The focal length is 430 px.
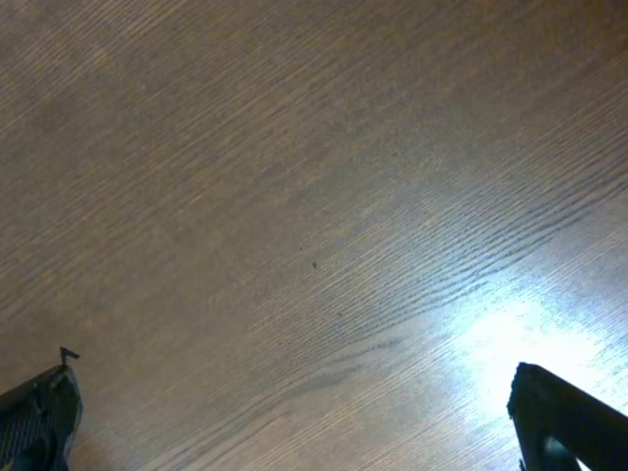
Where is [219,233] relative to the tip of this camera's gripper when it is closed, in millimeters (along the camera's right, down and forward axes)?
(-58, -36, 192)

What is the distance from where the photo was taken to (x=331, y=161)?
28.9 cm

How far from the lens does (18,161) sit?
264 millimetres

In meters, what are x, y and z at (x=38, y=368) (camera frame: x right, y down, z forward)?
(-0.195, 0.094, 0.286)

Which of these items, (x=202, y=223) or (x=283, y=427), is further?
(x=283, y=427)

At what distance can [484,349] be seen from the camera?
32.4 centimetres

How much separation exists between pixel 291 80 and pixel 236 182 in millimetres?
76

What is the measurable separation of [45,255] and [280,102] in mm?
189

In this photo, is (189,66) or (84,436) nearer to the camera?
(189,66)

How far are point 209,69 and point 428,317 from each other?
9.00 inches

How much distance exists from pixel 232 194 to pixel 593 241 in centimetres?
26.2

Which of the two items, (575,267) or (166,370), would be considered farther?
(575,267)

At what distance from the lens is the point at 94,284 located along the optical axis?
282 mm

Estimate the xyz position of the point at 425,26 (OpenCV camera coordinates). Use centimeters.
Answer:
(7.3, -13.7, 28.2)

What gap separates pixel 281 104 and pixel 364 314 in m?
0.16

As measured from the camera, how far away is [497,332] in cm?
32.3

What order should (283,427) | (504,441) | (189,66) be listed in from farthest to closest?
1. (504,441)
2. (283,427)
3. (189,66)

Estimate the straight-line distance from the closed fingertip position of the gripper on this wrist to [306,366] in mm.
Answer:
224

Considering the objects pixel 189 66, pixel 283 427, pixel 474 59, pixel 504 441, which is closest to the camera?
pixel 189 66

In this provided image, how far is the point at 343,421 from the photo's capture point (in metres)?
0.32

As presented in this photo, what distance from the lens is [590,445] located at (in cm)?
7.4

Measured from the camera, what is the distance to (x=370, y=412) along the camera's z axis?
1.055 ft

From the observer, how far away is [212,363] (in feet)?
0.99

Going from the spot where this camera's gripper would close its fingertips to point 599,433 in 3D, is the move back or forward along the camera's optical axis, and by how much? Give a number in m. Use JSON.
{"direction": "back", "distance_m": 0.023}

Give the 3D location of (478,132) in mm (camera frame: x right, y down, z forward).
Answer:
(112, -70, 298)

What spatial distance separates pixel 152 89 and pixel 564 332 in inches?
13.48

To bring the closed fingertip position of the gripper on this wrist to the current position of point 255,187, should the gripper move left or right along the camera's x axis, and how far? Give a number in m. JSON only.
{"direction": "left", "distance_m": 0.033}
